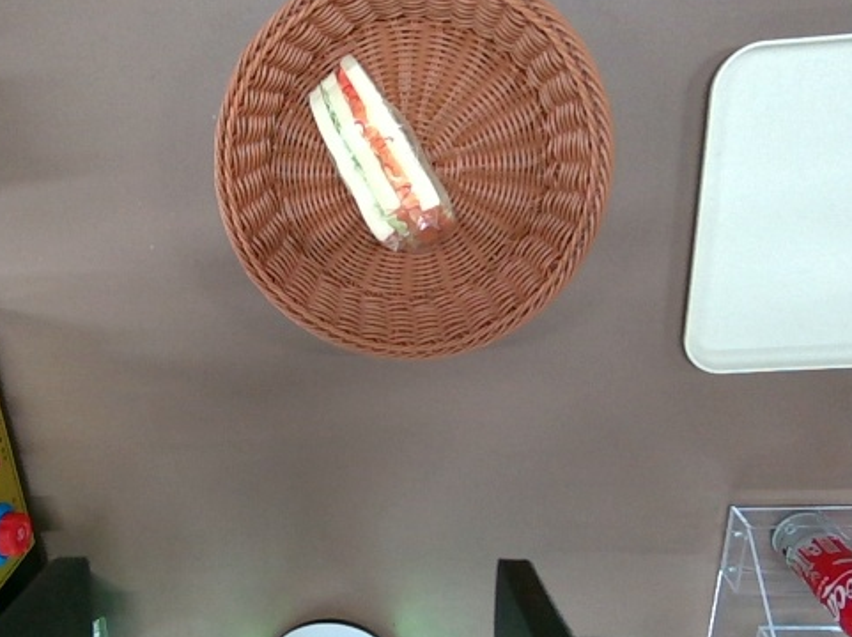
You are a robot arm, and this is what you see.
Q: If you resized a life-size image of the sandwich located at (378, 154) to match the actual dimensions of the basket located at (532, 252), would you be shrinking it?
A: no
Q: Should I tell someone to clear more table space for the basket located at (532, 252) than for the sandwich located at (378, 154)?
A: yes
